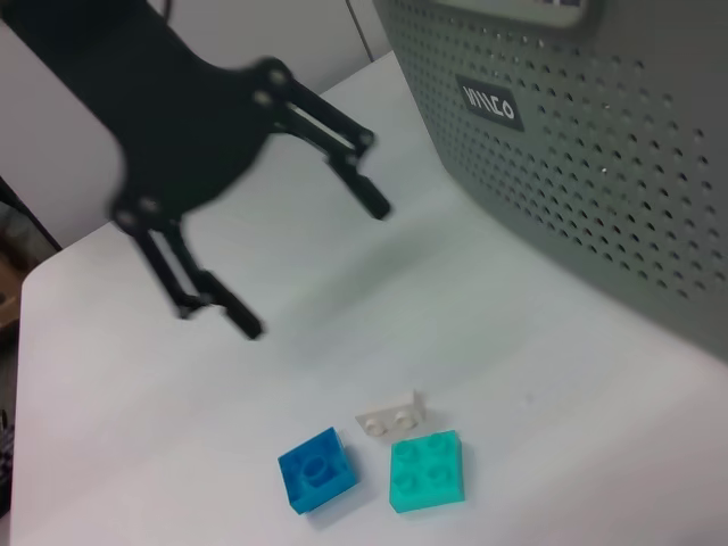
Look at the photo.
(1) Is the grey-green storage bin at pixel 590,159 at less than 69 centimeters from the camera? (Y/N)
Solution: Y
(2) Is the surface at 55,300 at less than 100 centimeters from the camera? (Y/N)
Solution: Y
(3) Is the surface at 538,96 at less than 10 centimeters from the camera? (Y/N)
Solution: N
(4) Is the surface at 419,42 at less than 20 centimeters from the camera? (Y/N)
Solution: N
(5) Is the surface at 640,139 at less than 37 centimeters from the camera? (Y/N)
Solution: Y
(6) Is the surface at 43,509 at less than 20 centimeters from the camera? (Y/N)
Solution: N
